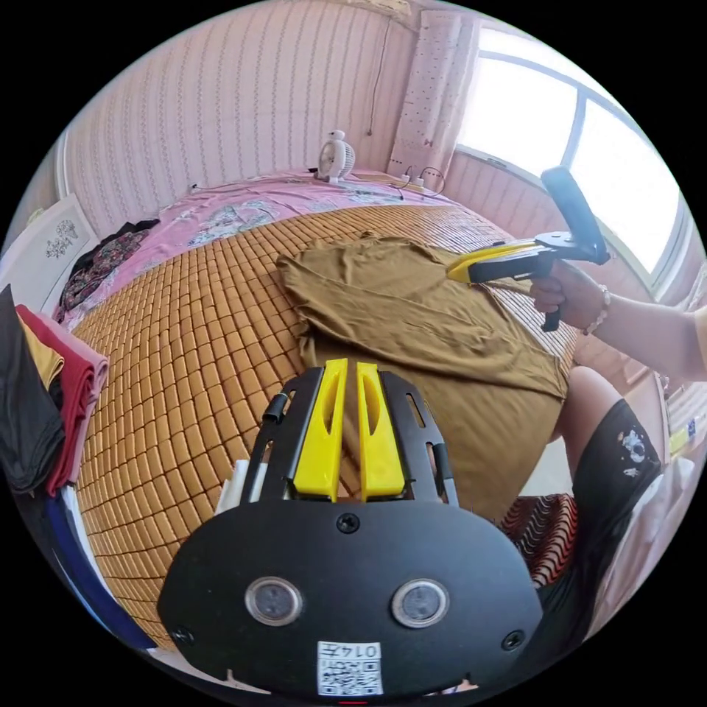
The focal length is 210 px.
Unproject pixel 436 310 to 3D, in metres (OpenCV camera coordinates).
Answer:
(0.156, -0.096, 0.377)

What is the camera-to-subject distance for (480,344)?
0.342 m

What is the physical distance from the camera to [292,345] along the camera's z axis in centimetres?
30.7

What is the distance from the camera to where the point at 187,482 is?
0.579ft

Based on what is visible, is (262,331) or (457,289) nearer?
(262,331)

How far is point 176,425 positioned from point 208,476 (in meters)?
0.089

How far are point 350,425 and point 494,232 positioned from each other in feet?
3.915

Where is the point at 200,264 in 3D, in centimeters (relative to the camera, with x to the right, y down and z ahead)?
(-40.6, -25.1, 41.5)

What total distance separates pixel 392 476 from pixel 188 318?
1.403ft

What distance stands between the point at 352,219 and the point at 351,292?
40.9 centimetres

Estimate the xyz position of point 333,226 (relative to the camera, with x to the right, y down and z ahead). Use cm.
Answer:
(-6.8, -41.1, 55.7)

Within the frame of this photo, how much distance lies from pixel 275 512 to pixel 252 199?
114.5 centimetres

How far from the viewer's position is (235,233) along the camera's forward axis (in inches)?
20.33

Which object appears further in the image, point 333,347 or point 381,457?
point 333,347

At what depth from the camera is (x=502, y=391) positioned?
11.60 inches

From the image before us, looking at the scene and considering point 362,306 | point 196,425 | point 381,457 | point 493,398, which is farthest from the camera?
point 362,306

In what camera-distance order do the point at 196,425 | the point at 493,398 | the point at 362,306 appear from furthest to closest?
the point at 362,306 > the point at 493,398 > the point at 196,425

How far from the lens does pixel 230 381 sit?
260 mm

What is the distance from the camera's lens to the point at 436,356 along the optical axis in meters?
0.315

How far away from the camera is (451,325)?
0.358 m

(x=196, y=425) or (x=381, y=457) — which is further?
(x=196, y=425)

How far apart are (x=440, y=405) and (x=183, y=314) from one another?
0.483 meters

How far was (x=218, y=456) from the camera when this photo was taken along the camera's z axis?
0.662 ft
